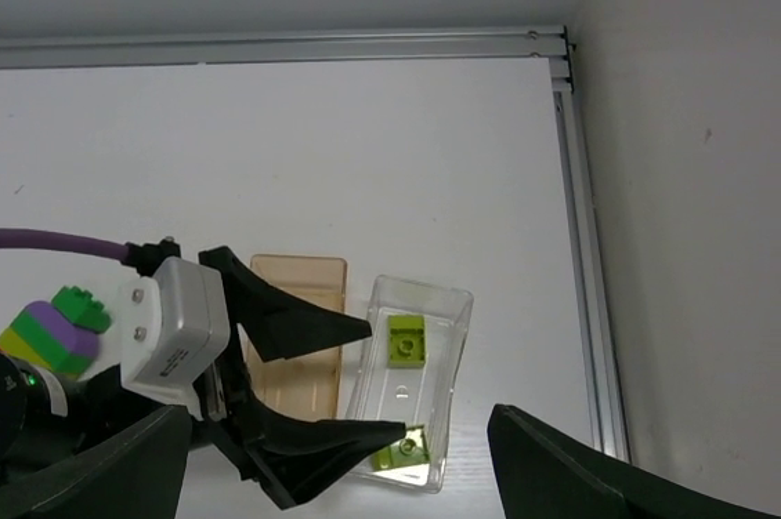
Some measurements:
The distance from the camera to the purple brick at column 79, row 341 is 18.4 inches.
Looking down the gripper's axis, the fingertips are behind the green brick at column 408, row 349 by 8.6 inches.
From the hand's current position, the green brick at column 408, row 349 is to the right.
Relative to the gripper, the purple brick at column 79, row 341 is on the left.
